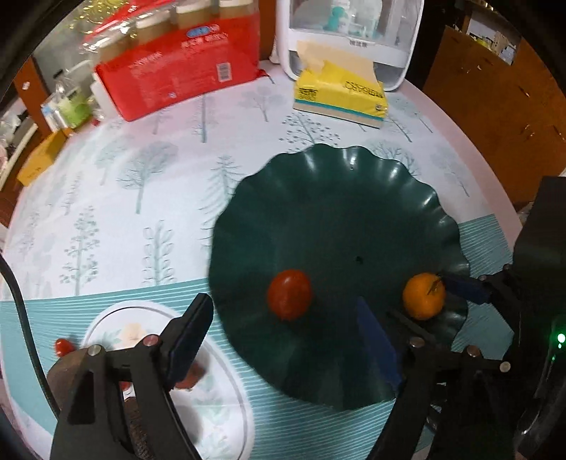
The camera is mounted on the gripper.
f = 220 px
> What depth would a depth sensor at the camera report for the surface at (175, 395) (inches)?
Roughly 5.2 in from the viewpoint.
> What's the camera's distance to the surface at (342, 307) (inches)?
Maybe 6.4 in.
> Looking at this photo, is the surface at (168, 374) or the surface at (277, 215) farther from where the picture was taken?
The surface at (277, 215) is further away.
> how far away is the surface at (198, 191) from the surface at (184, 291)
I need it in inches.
That's roughly 4.2 in.
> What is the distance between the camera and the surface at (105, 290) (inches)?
That's 6.6 in.
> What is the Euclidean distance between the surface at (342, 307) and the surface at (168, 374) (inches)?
Looks like 5.4 in.
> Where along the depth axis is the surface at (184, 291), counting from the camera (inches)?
It's roughly 6.8 in from the lens.
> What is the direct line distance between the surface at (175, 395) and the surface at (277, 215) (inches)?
About 7.3 in.
